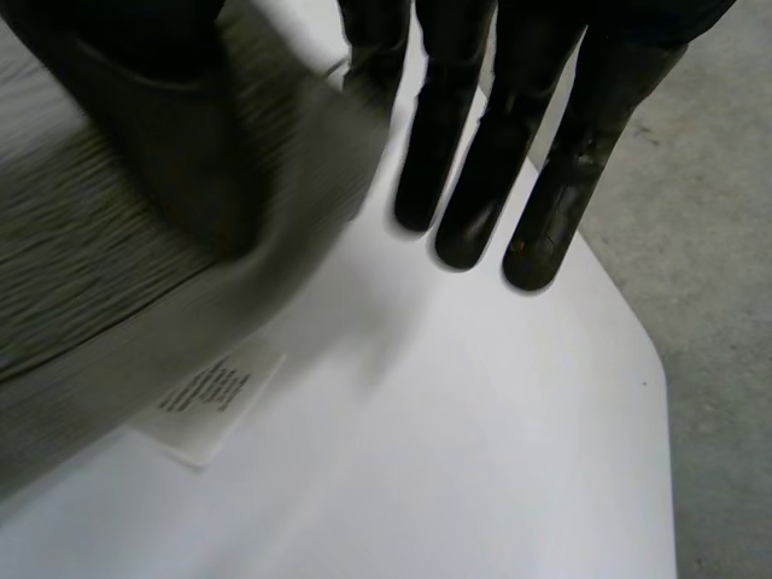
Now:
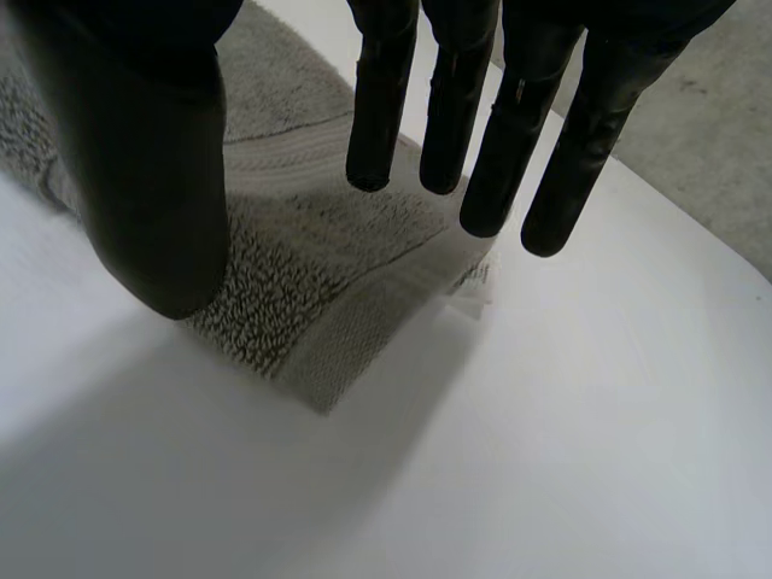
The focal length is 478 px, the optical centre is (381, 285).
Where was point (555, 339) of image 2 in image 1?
[343, 488]
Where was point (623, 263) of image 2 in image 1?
[500, 345]
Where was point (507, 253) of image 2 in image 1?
[325, 331]
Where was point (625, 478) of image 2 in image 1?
out of view
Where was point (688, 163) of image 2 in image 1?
[620, 216]
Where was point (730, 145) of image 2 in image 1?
[666, 209]
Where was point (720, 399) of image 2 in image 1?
[556, 555]
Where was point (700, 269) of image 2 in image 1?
[594, 348]
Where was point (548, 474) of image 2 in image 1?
out of view
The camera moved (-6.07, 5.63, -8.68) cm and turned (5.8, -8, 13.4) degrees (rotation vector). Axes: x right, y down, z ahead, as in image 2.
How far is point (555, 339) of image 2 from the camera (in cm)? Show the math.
Match in image 1: (343, 488)
Lens distortion: small
With the camera's turn undone = (343, 488) rotated by (-5.8, 8, -13.4) degrees = (466, 544)
Disparity in y = 544 - 339 = 205 px
Pixels from centre = 544 - 285 = 259 px
Depth = (focal length * move down - pixels from centre * move ahead) / disparity = (478 * 5.63 - 259 * (-8.68)) / 205 = (2691.14 - (-2248.12)) / 205 = 4939.26 / 205 = 24.1 cm
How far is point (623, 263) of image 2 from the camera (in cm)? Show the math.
Match in image 1: (500, 345)
Lens distortion: small
With the camera's turn undone = (500, 345) rotated by (-5.8, 8, -13.4) degrees = (593, 359)
Disparity in y = 359 - 263 = 96 px
Pixels from centre = 359 - 285 = 74 px
Depth = (focal length * move down - pixels from centre * move ahead) / disparity = (478 * 5.63 - 74 * (-8.68)) / 96 = (2691.14 - (-642.32)) / 96 = 3333.46 / 96 = 34.7 cm
